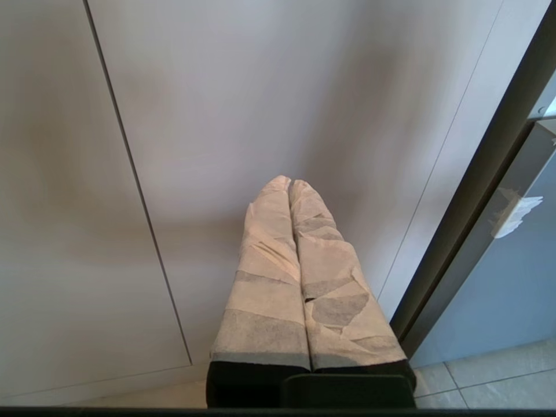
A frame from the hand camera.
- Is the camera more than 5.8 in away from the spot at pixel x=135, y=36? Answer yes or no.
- yes
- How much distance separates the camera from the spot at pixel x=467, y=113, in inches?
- Its depth is about 21.9 in.
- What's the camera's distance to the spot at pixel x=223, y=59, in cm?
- Estimated at 40.0 cm.
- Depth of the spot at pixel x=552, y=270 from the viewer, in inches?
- 31.4 in or so.
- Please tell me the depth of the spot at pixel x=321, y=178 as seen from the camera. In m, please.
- The spot at pixel x=321, y=178 sits about 0.565 m away.
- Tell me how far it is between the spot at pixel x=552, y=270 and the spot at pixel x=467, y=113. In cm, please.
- Looks like 45.8 cm.
